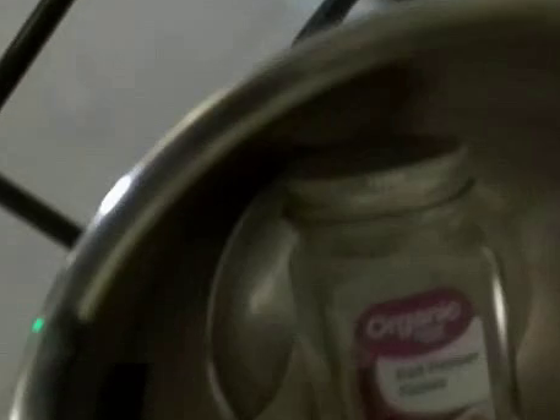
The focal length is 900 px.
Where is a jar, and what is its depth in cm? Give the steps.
Pixel: (395, 277)
Opposite edges: (309, 378), (506, 334)
Size in pixels = √((506 − 309)² + (378 − 334)²) = 202 px
Real size ≈ 4.0 cm
Depth = focal length × real size / size in pixels = 900 × 4.0 / 202 = 17.8 cm
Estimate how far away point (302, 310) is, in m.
0.18
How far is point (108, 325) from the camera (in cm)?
14.6
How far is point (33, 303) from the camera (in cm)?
27.8
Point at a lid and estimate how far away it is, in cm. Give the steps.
Pixel: (406, 173)
Opposite edges: (286, 192), (468, 161)
Size in pixels = √((468 − 286)² + (192 − 161)²) = 185 px
Real size ≈ 3.5 cm
Depth = focal length × real size / size in pixels = 900 × 3.5 / 185 = 17.0 cm
